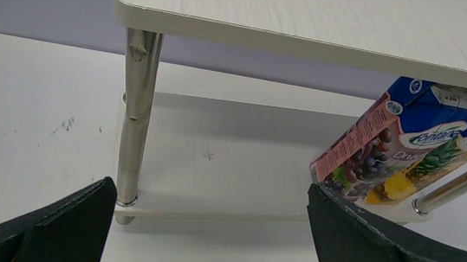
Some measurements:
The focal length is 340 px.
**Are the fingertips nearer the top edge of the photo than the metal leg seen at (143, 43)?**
no

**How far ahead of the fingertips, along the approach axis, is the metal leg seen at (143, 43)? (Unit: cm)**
about 11.0 centimetres

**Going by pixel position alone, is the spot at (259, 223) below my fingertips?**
yes

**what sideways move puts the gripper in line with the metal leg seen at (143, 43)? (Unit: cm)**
4.8 centimetres to the left

